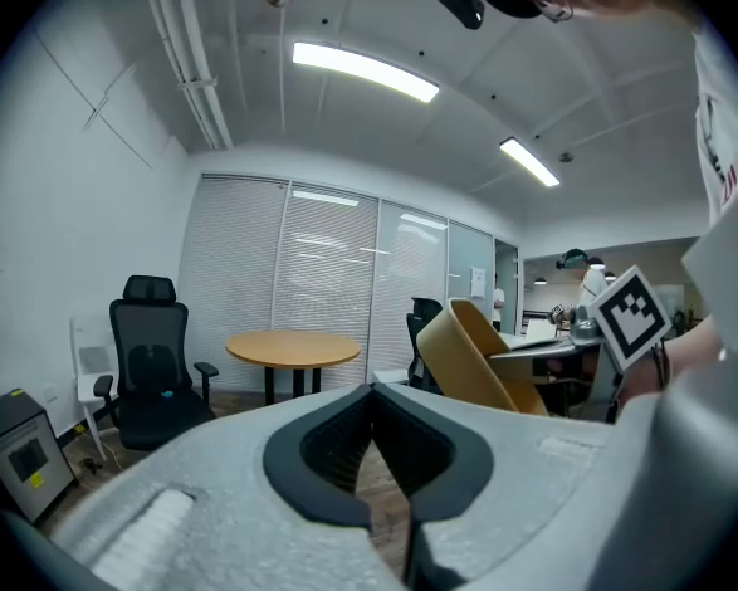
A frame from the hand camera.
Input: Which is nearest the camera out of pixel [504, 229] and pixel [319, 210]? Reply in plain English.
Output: The closer one is pixel [319, 210].
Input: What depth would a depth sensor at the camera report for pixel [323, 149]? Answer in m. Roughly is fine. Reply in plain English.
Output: Depth: 2.0 m.
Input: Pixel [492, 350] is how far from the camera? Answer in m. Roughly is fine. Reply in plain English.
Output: Looks like 0.2 m.
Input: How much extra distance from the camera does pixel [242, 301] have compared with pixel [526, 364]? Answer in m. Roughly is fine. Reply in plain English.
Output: Around 1.6 m, I think.
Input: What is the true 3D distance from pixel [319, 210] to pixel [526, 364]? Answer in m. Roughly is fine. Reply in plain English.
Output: 2.3 m
